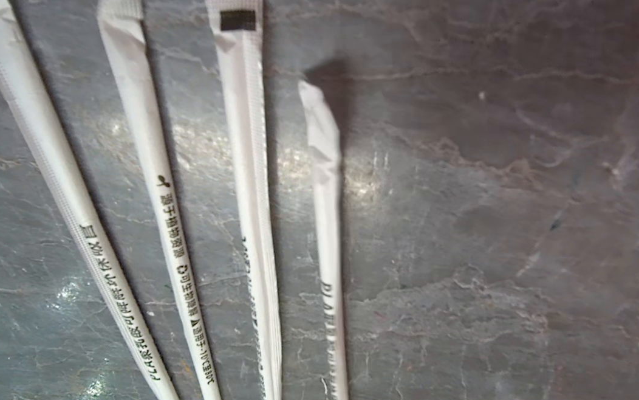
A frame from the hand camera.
**Which is closer to the camera if you compare point <393, 44> and point <451, 325>?**
point <393, 44>

**What's nearer the camera in this picture, point <93, 170> or point <454, 146>?**
point <454, 146>

**point <455, 4> further than 40 millimeters from cam**
yes

**distance camera point <192, 227>
(in millimetres)**
152 millimeters

**How far apart are point <322, 251> and point <393, 44> in real space, point to point, in millimetres?**
72 millimeters

**What's the 3D distance point <93, 170> to point <451, 325>, in millimetres?**
143 millimeters

**Range to point <322, 251>, in millimetres?**
148 millimeters

